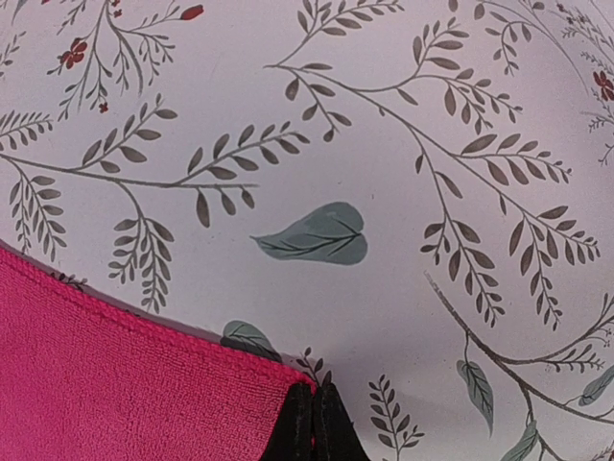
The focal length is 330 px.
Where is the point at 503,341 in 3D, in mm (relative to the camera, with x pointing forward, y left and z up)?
(96, -68, -39)

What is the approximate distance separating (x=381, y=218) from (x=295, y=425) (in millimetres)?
61

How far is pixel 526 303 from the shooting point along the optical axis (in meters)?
0.095

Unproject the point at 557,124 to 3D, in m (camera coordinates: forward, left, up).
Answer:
(0.093, -0.093, 0.039)

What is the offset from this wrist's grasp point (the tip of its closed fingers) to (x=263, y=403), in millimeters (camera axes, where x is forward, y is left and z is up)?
(0, 16, -3)

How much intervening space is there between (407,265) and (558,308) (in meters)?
0.067

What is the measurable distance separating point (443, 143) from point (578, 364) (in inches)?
4.30

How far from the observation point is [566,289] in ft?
0.313

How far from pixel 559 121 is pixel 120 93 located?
0.519ft

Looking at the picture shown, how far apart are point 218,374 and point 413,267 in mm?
69

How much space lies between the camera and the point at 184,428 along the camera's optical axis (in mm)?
93

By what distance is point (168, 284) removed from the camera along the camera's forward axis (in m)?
0.094

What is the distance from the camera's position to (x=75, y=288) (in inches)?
3.69

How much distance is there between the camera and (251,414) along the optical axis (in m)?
0.094

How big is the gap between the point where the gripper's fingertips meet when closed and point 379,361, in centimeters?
2.3

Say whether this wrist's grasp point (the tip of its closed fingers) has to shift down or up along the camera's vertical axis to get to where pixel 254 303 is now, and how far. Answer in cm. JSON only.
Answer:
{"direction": "up", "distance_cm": 3.0}

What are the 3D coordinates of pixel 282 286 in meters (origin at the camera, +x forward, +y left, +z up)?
(0.094, 0.008, -0.017)

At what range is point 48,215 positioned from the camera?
93 mm

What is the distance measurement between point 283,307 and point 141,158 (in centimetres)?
6.4

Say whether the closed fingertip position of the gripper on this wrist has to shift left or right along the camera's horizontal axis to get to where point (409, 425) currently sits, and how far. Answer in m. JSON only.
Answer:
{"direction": "right", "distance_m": 0.034}

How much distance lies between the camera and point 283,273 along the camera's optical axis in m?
0.094

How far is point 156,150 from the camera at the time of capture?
93 mm
